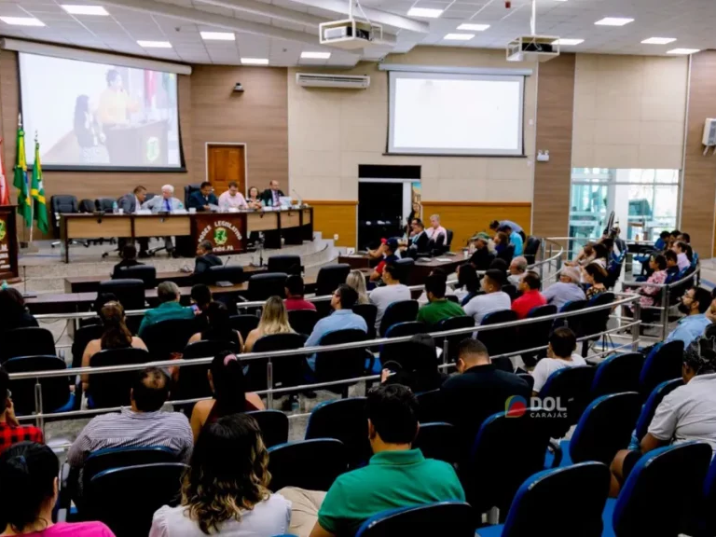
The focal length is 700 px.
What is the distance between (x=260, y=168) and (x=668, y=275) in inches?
393

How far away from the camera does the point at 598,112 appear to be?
55.1 feet

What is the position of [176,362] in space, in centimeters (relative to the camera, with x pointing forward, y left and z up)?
(416, 107, -55)

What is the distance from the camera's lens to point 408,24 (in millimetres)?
12642

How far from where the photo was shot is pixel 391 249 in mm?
10555

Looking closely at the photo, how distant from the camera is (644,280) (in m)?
10.8

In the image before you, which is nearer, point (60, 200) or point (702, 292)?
point (702, 292)

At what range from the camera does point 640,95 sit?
665 inches

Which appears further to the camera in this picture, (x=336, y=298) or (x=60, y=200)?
(x=60, y=200)

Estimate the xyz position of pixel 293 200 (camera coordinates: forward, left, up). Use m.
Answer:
(14.00, 1.29, 1.35)

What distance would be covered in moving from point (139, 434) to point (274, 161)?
13662mm

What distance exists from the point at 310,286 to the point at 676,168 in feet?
39.6

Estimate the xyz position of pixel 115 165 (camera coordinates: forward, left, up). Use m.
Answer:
(14.81, 5.10, 2.16)

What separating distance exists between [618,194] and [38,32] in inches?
525

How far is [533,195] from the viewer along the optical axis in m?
17.0

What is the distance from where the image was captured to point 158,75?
15.2 metres

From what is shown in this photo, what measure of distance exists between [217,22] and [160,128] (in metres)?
4.69

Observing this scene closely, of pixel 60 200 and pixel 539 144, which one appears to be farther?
pixel 539 144

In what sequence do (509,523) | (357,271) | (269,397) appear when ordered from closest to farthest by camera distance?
(509,523) < (269,397) < (357,271)

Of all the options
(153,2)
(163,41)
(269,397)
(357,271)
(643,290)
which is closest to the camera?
(269,397)

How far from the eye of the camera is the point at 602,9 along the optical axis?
39.2 ft

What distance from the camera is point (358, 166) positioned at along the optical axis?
16.6 m

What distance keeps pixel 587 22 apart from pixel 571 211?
5.46m
